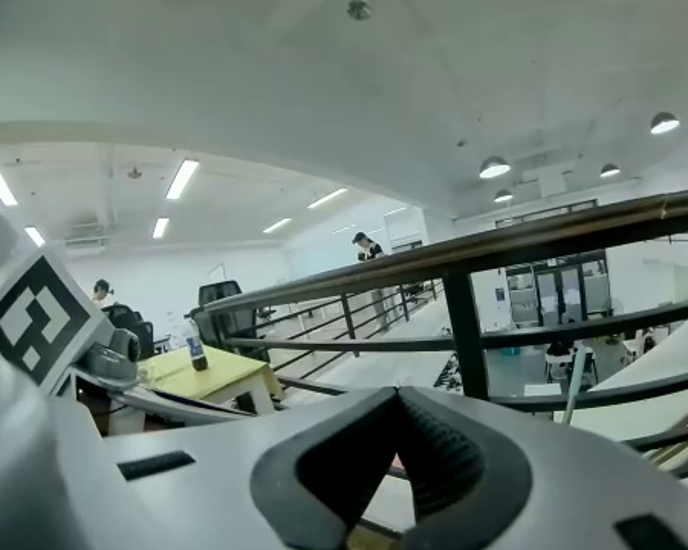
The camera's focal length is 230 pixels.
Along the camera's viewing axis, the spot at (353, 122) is 2.66m out.
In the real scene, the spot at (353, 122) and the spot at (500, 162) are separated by 2.28m, point to point.
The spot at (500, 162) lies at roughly 2.80m from the camera.
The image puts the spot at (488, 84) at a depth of 2.31m.
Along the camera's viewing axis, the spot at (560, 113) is 2.40m out.
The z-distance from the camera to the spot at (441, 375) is 3.83m.
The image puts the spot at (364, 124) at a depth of 2.78m.
